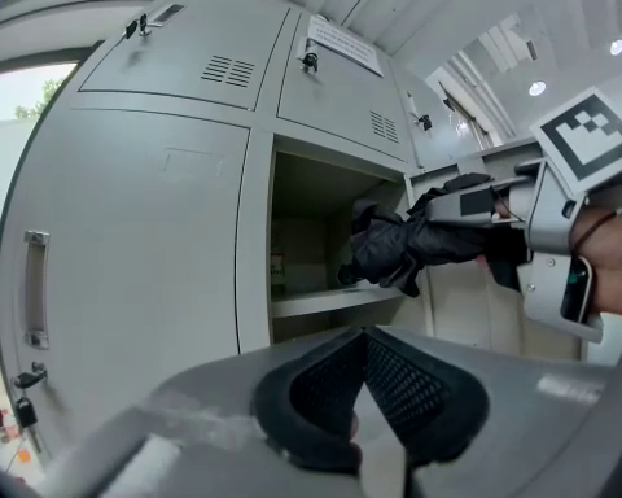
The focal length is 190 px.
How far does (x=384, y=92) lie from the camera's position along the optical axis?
1.146ft

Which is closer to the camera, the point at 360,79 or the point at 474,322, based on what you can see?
the point at 474,322

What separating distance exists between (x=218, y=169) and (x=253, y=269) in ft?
0.372

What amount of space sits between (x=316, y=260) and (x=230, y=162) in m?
0.491

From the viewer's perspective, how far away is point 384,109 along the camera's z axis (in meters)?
0.333

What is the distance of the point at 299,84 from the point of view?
0.853ft

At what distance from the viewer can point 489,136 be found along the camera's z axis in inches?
119.83

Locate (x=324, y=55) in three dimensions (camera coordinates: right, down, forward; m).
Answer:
(0.006, -0.402, 0.297)

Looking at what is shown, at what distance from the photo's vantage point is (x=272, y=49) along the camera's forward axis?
25.0 centimetres

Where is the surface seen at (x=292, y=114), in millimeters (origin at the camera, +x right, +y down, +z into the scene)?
(-35, -190, 246)

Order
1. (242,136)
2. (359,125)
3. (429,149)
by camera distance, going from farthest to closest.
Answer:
(429,149)
(359,125)
(242,136)

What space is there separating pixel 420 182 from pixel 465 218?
0.218m

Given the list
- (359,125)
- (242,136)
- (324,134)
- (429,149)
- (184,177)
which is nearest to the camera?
(184,177)

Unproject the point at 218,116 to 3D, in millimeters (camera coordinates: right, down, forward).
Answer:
(-122, -157, 206)

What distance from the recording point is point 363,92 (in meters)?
0.317

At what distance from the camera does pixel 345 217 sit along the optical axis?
562 millimetres

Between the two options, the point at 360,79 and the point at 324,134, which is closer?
the point at 324,134

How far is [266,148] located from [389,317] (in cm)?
38.8

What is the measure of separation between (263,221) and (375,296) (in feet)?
0.741

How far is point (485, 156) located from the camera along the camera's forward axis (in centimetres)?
21.6

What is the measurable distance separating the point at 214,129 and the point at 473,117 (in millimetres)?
5410

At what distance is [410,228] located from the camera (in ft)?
0.656

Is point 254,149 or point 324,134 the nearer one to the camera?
point 254,149
